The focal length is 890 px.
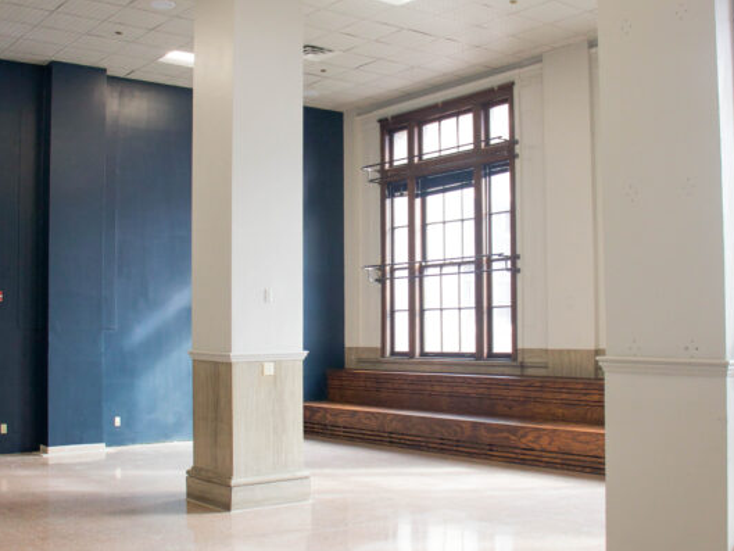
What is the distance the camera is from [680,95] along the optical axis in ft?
11.9

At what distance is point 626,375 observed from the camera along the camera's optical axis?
3.75 m

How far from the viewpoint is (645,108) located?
3.75 m

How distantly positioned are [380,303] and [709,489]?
7.80 metres

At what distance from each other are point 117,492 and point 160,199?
13.7 feet

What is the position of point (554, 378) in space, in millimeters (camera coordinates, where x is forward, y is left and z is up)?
(8914, -1896, -1039)

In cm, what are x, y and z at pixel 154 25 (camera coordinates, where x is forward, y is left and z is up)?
(831, 197, 233)

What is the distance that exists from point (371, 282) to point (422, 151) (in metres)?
1.79

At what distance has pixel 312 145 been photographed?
37.6ft

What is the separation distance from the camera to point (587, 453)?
7.61 m

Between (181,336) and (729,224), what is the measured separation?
7.73 m

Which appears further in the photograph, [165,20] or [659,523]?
[165,20]

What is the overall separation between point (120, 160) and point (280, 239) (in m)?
4.16

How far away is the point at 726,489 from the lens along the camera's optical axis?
3.41 meters

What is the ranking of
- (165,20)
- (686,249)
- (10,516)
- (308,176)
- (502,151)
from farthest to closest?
(308,176), (502,151), (165,20), (10,516), (686,249)

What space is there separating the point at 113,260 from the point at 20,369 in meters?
1.52

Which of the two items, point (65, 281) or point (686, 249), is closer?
point (686, 249)

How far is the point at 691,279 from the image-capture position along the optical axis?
3.57 metres

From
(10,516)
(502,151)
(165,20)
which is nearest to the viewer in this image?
(10,516)

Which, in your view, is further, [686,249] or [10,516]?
[10,516]

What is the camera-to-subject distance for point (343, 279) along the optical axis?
1163 cm

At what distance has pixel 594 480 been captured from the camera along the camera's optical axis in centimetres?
729

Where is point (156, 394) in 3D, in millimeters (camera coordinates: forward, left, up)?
(10011, 2369, -1342)
